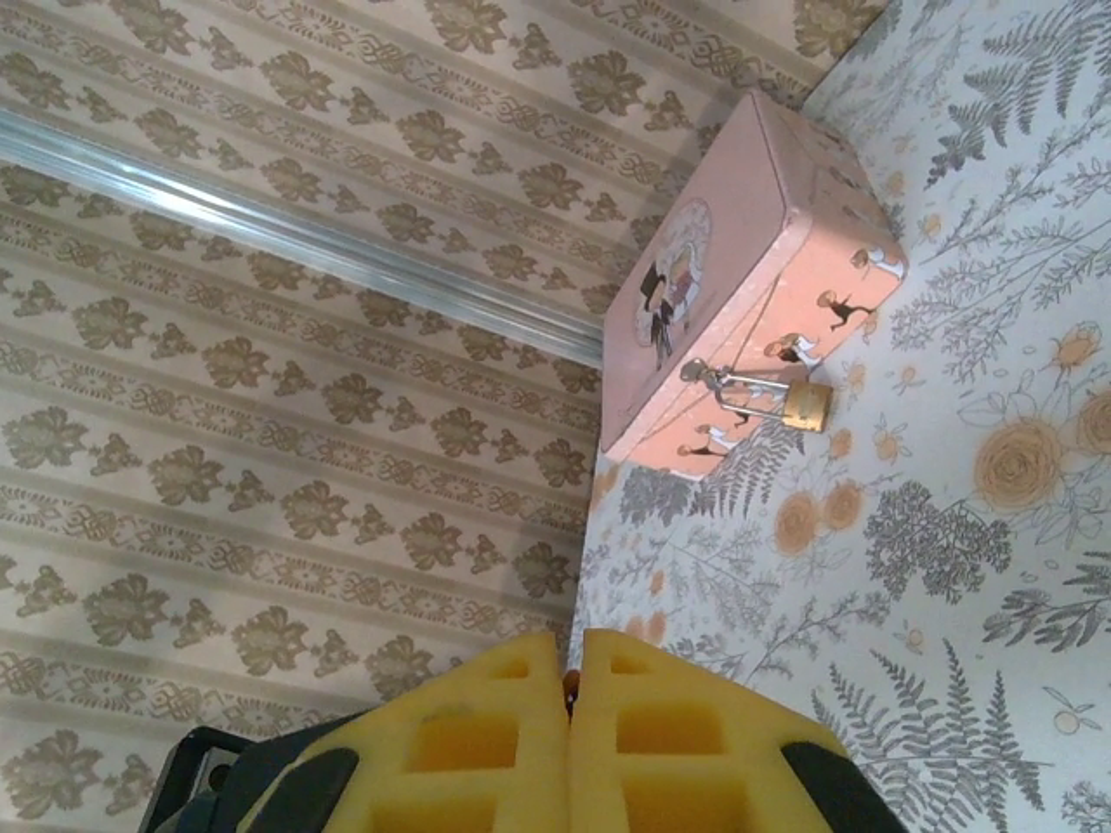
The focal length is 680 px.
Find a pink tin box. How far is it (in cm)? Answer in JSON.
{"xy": [773, 255], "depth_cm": 38.4}
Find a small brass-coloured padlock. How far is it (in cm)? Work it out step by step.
Location: (808, 400)
Opposite edges: (681, 374), (828, 411)
Size in pixels = √((828 − 681)² + (411 − 374)²) = 152 px
True size ≈ 9.6 cm
Distance from the camera = focal length × true size / size in pixels = 680 × 9.6 / 152 = 42.9 cm
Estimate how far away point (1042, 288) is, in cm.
30.9
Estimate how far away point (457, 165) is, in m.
0.734
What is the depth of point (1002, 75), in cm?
37.4
